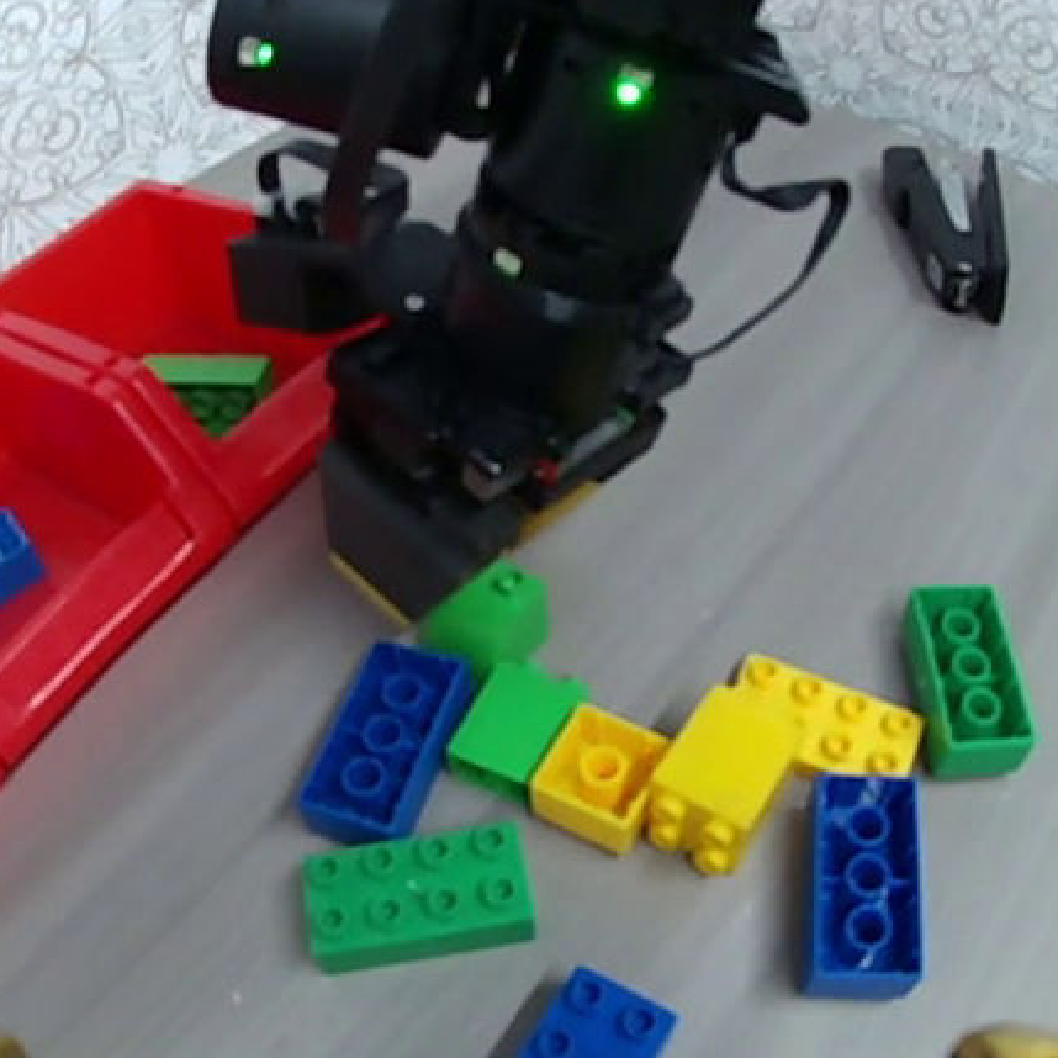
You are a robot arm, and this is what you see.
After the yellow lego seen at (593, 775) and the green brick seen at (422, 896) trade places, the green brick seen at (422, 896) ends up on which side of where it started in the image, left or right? right
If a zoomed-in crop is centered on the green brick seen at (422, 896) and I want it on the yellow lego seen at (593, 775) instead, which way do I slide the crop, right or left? right
